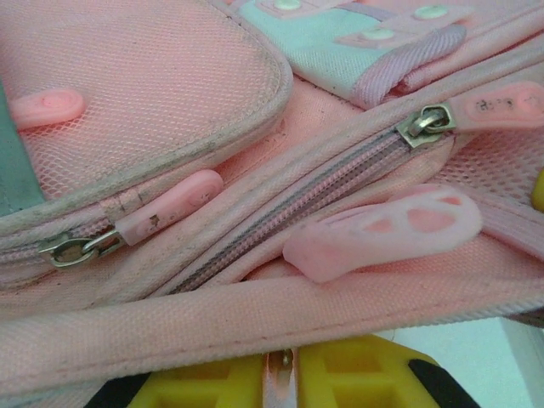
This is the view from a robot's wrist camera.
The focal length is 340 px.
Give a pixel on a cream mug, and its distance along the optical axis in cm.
There isn't a cream mug in this view.
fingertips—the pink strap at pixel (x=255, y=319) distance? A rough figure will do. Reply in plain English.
Close to 3cm.
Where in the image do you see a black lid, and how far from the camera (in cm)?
No black lid in view, so I can't say.
